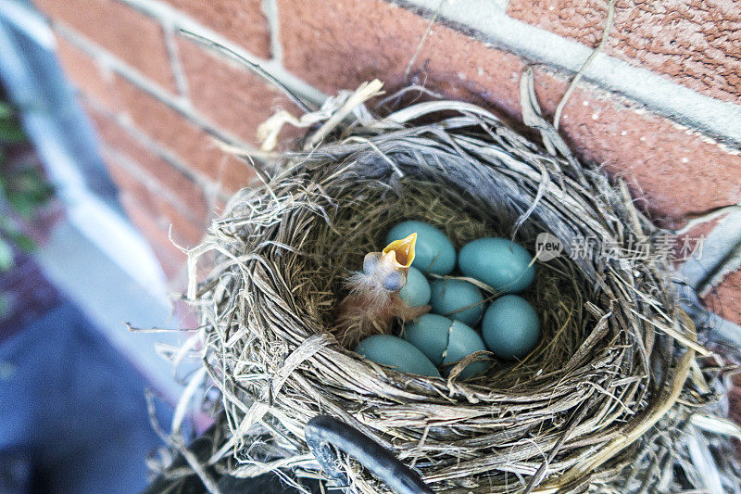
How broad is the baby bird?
~1.0 in
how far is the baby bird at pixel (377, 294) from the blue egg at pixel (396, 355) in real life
~1.0 in
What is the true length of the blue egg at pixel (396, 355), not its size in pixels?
~1.0 in
